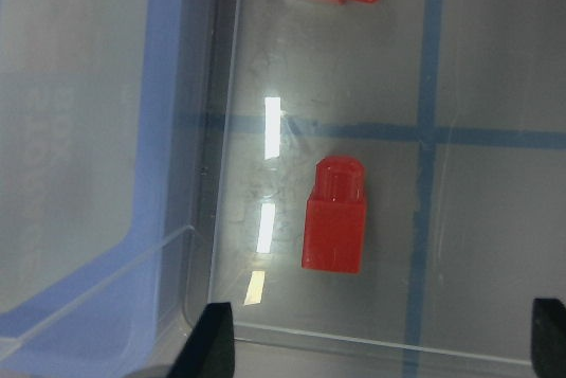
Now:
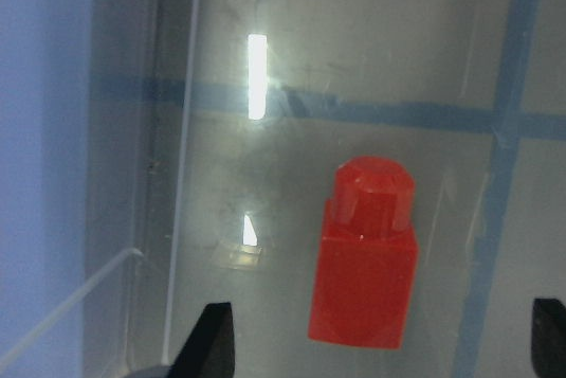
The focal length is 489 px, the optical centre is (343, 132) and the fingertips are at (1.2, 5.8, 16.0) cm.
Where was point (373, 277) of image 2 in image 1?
[340, 225]
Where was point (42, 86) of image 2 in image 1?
[147, 116]
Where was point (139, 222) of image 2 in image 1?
[194, 207]
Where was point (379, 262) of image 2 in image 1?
[343, 216]
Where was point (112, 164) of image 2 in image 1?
[180, 166]
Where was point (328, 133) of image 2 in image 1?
[313, 144]
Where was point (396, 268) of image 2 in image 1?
[353, 219]
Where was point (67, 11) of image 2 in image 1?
[162, 73]
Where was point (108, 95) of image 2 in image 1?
[181, 125]
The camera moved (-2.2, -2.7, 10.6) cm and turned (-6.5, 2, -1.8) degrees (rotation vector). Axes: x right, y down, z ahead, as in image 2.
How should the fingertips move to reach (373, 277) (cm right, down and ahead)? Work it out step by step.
In image 1: (340, 225)
Lens distortion: small
Corrected for the turn = (340, 225) rotated by (6.5, -2, 1.8) degrees = (321, 168)
Shift in y = 168 - 277 = -109 px
Pixels from centre = 168 - 132 = 36 px
Depth = (focal length * move down - pixels from centre * move ahead) / shift = (489 * (-2.7) - 36 * 10.6) / (-109) = (-1320.3 - 381.6) / (-109) = -1701.9 / (-109) = 15.6 cm
Right of the camera = (x - centre x) * depth / focal length = (373 - 343) * 15.6 / 489 = 1.0 cm
Down from the camera = (y - centre y) * depth / focal length = (277 - 132) * 15.6 / 489 = 4.6 cm
From the fingertips = (right, down, depth) - fingertips = (1.0, 4.6, 15.6) - (1.2, 5.8, 16.0) = (-0.2, -1.2, -0.4) cm
Between the fingers? maybe
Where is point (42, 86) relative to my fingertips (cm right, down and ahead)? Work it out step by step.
In image 1: (147, 116)
Lens distortion: small
Corrected for the turn = (147, 116) rotated by (6.5, -2, 1.8) degrees = (126, 53)
Shift in x = 126 - 42 = 84 px
Pixels from centre = 126 - 343 = -217 px
Depth = (focal length * move right - pixels from centre * move ahead) / shift = (489 * (-2.2) - (-217) * 10.6) / 84 = (-1075.8 - (-2300.2)) / 84 = 1224.4 / 84 = 14.6 cm
Right of the camera = (x - centre x) * depth / focal length = (42 - 343) * 14.6 / 489 = -9.0 cm
Down from the camera = (y - centre y) * depth / focal length = (86 - 132) * 14.6 / 489 = -1.4 cm
From the fingertips = (right, down, depth) - fingertips = (-9.0, -1.4, 14.6) - (1.2, 5.8, 16.0) = (-10.2, -7.2, -1.4) cm
Between the fingers? no
